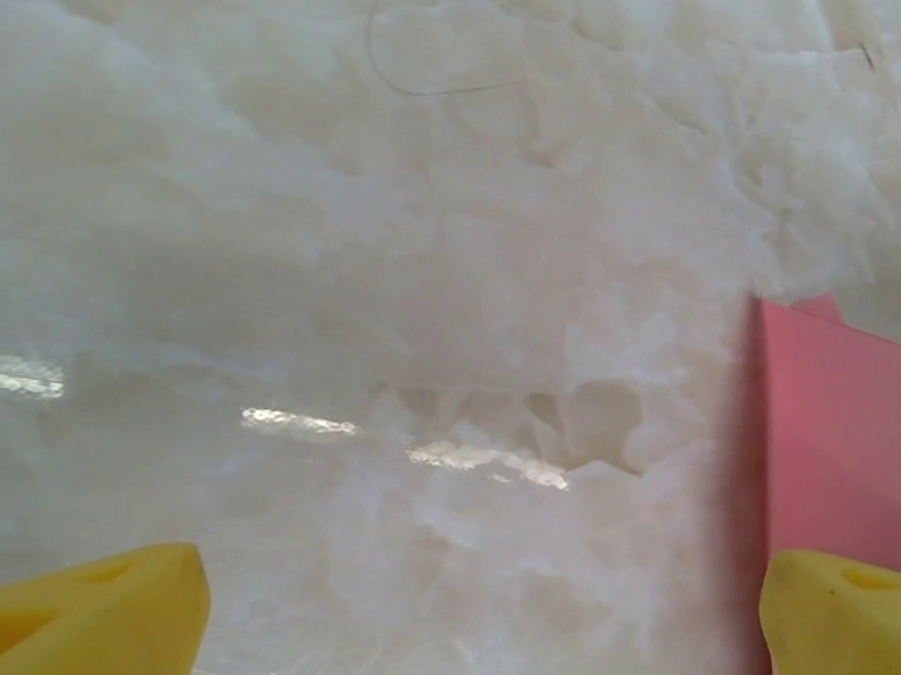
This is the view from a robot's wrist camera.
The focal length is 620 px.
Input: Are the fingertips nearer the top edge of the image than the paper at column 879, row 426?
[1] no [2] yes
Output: 1
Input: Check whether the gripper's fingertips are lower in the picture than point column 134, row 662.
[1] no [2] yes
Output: 1
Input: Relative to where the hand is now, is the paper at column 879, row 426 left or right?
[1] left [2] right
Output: 2
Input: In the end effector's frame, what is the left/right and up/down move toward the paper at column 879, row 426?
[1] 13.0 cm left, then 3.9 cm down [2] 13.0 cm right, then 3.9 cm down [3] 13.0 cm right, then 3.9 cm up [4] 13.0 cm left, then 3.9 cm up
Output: 2
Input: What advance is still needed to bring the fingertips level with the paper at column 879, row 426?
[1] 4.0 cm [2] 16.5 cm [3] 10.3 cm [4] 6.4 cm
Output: 3
